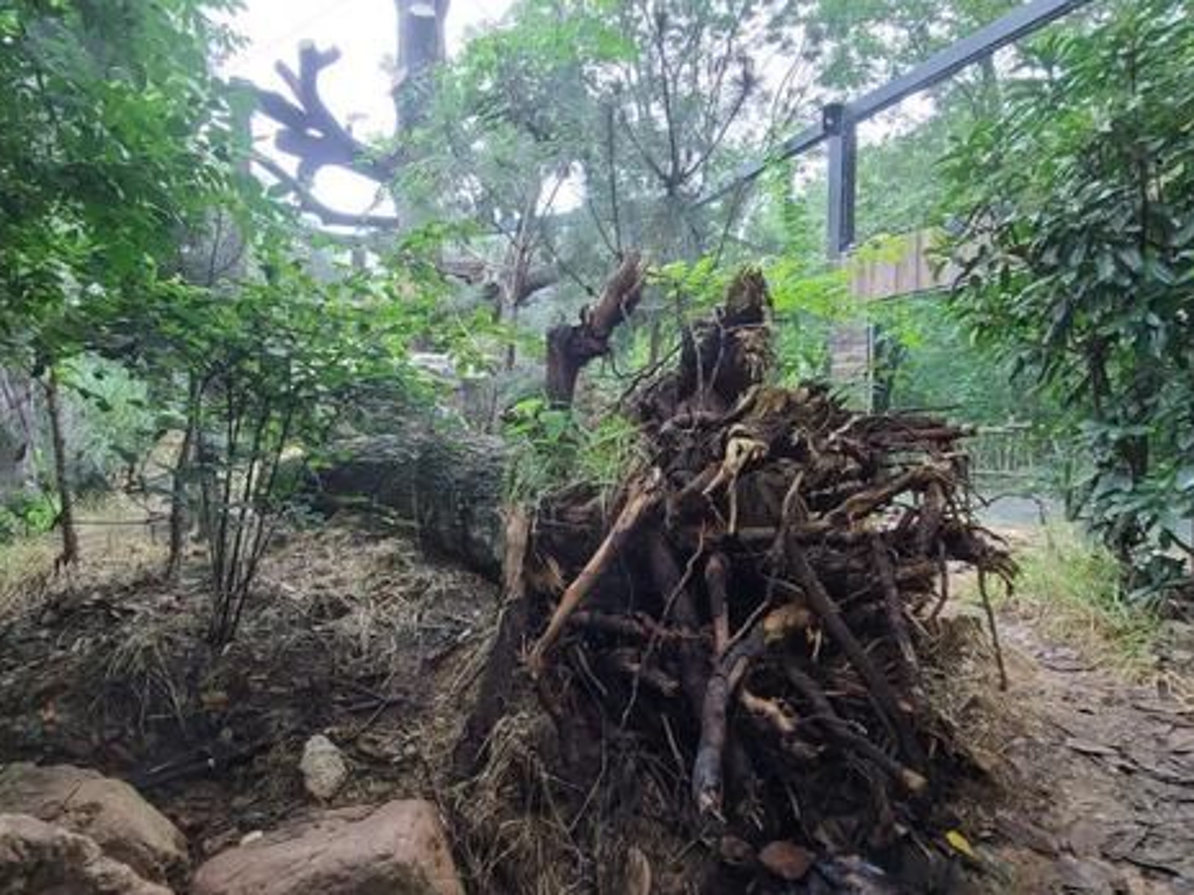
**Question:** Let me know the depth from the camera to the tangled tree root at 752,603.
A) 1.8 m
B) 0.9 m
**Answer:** A

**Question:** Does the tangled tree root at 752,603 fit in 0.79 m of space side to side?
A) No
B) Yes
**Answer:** A

